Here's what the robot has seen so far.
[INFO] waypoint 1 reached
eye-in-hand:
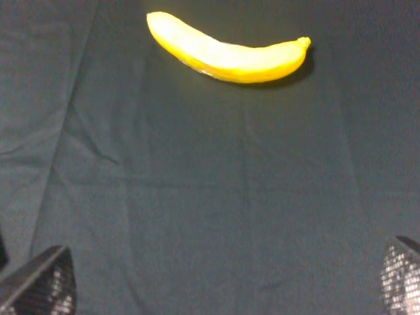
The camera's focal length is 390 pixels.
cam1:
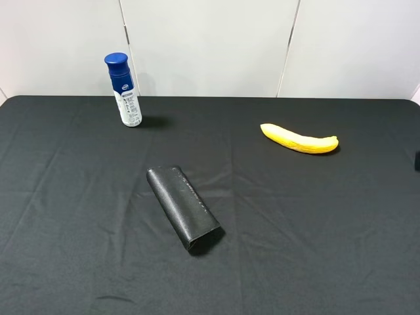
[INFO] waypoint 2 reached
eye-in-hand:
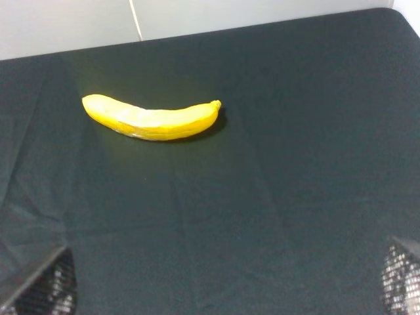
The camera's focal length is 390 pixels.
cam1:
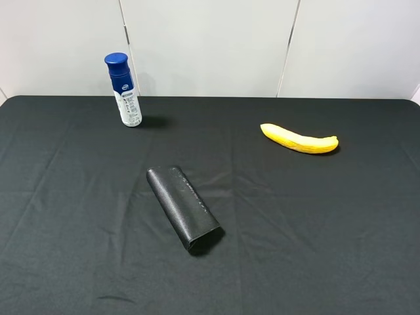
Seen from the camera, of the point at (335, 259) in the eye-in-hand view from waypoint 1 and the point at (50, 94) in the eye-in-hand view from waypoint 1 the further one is the point at (50, 94) in the eye-in-hand view from waypoint 1.
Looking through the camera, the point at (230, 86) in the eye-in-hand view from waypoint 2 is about 56.7 cm away.
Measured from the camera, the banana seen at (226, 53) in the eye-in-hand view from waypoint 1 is 42.3 cm away.
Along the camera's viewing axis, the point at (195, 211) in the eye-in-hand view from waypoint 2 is 43.6 cm out.
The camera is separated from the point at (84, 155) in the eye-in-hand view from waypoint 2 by 50.9 cm.
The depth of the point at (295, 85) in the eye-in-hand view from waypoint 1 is 43.2 cm.
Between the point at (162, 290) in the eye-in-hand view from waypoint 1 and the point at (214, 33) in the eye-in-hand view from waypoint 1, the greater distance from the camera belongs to the point at (214, 33) in the eye-in-hand view from waypoint 1.
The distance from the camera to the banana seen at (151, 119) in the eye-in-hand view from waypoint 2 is 49.2 cm.
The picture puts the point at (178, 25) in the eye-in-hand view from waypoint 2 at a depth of 65.9 cm.
